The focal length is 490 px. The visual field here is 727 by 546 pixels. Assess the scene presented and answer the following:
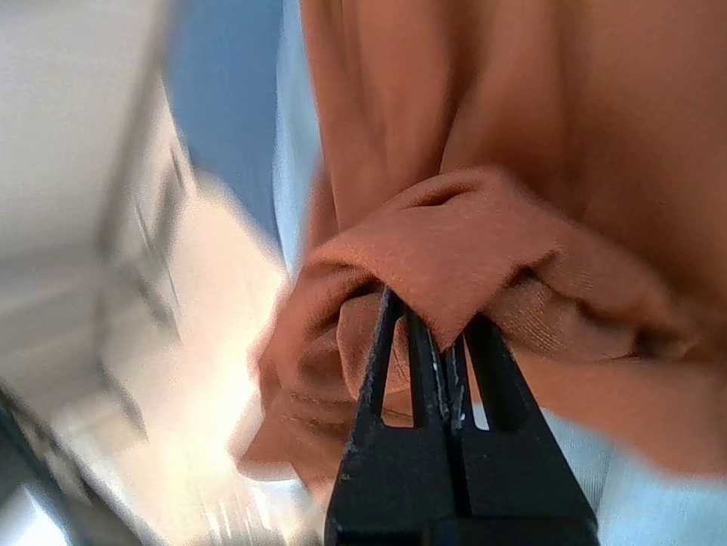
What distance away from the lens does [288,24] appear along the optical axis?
27.6 cm

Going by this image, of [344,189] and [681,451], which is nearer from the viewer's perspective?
[681,451]

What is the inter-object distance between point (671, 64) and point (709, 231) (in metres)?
0.05

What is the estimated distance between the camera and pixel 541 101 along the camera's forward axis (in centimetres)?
14.8

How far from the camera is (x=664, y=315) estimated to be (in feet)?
0.44

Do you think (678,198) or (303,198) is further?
(303,198)

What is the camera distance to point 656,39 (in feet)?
0.41

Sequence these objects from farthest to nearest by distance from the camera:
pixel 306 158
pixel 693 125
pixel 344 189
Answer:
pixel 306 158 > pixel 344 189 > pixel 693 125

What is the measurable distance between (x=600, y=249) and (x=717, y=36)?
6.1cm

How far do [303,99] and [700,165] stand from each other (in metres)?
0.20

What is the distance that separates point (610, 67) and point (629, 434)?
0.11 meters

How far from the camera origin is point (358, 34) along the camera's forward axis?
0.598 ft

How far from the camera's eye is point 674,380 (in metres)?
0.13

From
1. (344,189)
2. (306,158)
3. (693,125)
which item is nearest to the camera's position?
(693,125)

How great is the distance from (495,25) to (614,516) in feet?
0.60

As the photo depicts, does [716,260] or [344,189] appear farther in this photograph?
[344,189]

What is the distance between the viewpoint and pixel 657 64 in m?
0.13

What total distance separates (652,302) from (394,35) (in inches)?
4.85

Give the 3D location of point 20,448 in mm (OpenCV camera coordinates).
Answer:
(-271, 139, 396)

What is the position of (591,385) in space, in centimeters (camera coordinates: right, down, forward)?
(6.5, 3.2, 13.6)

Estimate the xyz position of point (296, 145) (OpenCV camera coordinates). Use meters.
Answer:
(-0.038, -0.073, 0.284)

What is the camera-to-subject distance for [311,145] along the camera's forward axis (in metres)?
0.27

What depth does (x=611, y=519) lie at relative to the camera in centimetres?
18.3
